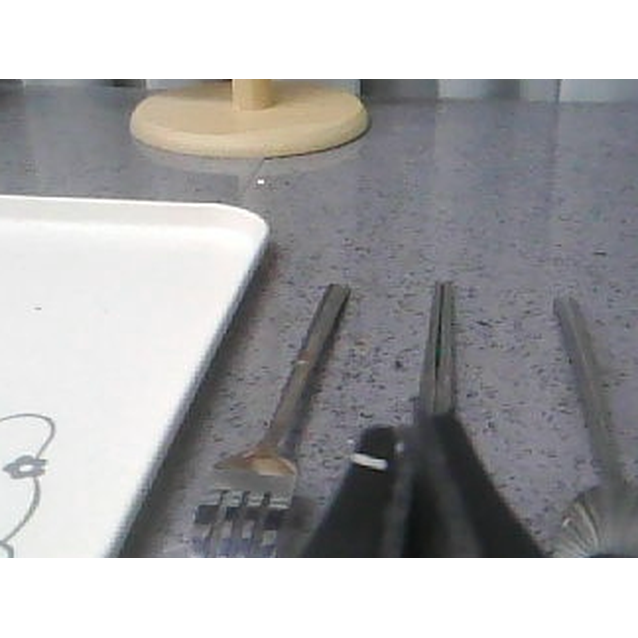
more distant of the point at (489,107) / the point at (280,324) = The point at (489,107)
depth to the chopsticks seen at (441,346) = 35.3 cm
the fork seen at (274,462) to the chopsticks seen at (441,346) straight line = 9.2 cm
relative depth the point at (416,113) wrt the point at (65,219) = 18.6 cm
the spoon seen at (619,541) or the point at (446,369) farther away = The point at (446,369)
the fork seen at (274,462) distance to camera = 28.9 cm
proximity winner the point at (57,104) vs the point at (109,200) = The point at (109,200)
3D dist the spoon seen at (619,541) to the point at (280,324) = 15.9 cm
